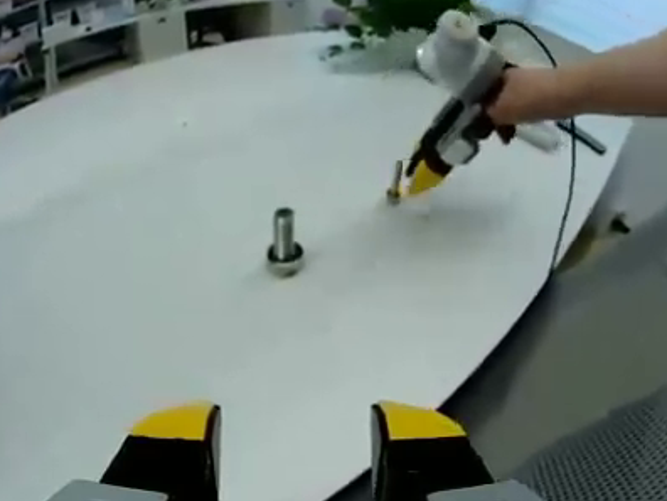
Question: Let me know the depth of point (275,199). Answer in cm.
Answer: 43.1

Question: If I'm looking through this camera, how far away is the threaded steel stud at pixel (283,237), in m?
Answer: 0.324

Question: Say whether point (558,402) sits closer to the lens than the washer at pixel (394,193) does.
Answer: yep

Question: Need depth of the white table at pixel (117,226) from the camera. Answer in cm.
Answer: 37.7

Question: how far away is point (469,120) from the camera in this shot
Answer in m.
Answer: 0.313

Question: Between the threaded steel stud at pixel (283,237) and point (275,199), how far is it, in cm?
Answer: 12.1

